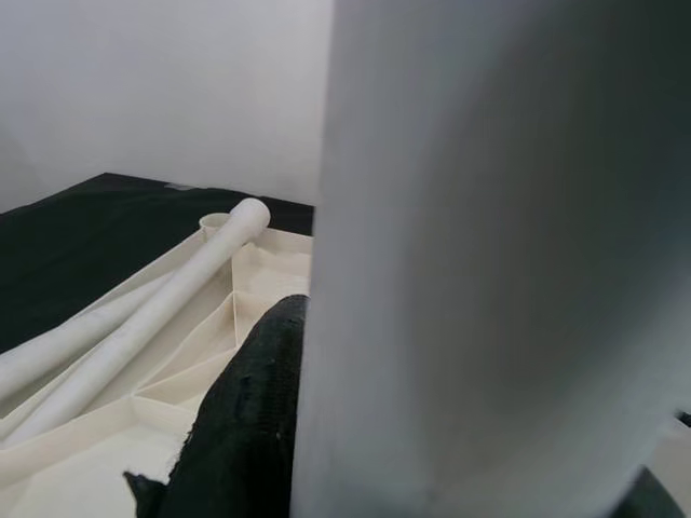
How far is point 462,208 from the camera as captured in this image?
0.176 feet

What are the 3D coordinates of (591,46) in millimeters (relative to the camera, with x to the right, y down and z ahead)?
(26, -22, 46)

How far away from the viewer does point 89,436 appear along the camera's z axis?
0.310 m

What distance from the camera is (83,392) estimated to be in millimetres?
333

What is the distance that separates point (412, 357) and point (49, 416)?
1.153 ft

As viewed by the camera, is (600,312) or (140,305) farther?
(140,305)

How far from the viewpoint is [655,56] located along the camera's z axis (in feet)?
0.155

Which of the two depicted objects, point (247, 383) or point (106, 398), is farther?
point (106, 398)

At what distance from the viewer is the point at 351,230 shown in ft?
0.219

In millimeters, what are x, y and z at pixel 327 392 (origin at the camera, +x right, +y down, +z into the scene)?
(-3, 20, 66)

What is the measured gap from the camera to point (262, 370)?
0.212ft

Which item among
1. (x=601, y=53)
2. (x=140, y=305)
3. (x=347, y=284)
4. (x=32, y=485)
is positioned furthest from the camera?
(x=140, y=305)

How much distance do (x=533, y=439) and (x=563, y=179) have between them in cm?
3.3

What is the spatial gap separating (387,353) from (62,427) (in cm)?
34.3

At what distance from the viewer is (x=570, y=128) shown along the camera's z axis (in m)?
0.048

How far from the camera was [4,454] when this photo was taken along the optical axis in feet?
0.946

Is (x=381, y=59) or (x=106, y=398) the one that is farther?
(x=106, y=398)

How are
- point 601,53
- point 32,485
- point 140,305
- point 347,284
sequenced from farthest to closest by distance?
point 140,305, point 32,485, point 347,284, point 601,53

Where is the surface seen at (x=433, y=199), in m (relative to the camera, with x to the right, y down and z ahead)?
(0.011, -0.008, 0.056)

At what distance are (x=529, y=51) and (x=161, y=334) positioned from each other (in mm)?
421

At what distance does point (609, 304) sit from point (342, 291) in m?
0.037

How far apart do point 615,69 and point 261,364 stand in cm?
5.8

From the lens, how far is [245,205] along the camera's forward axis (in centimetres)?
57.2
